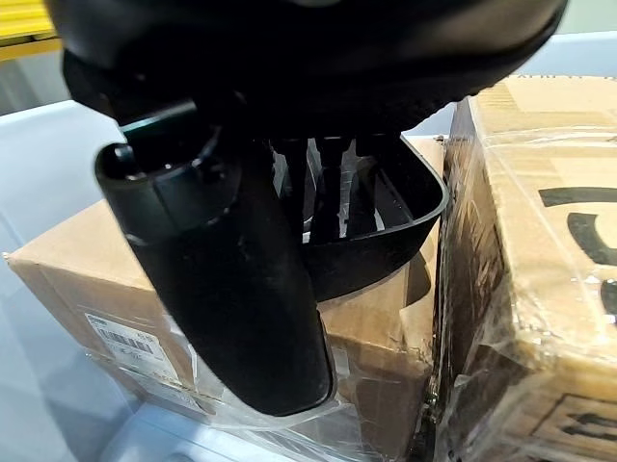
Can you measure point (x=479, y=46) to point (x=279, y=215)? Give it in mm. 47 mm
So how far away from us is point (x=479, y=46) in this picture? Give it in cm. 4.5 cm
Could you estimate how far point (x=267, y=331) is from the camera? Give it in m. 0.072 m
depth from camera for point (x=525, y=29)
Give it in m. 0.044 m
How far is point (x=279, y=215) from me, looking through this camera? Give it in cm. 6.7 cm
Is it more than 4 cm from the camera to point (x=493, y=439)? yep
